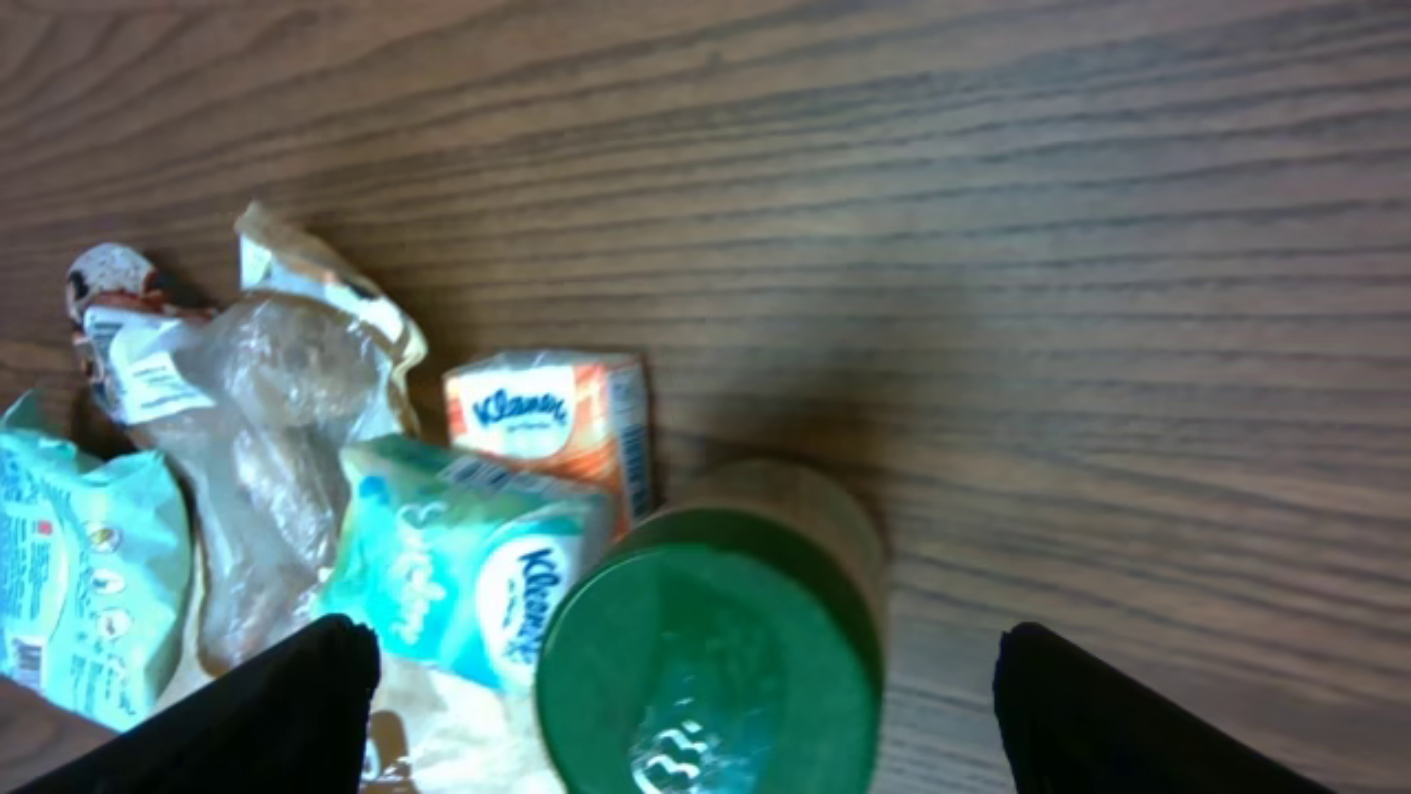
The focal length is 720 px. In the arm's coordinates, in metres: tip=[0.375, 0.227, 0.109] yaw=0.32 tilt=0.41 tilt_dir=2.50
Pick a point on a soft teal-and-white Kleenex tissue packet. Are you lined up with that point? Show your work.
Soft teal-and-white Kleenex tissue packet: pixel (472, 537)
Where the gripper would land: (743, 575)
Gap right in the image ≈ -0.071 m
Gap up in the image ≈ -0.006 m (as if seen from straight overhead; perspective puts the point's pixel above the landing spot)
Image right, in the arm's axes = (cos(yaw), sin(yaw)) = (cos(0.32), sin(0.32)) = (0.949, 0.315)
Image up, in the arm's axes = (-sin(yaw), cos(yaw)) = (-0.315, 0.949)
Move = gap right · image right + gap up · image up = -0.071 · (0.949, 0.315) + (-0.006) · (-0.315, 0.949) = (-0.065, -0.028) m
Target = tip + move = (0.375, 0.227) + (-0.065, -0.028) = (0.310, 0.199) m
Length of the move = √((-0.065)² + (-0.028)²) = 0.071 m
Lined up (within 0.02 m)? 0.071 ≥ 0.02, so no
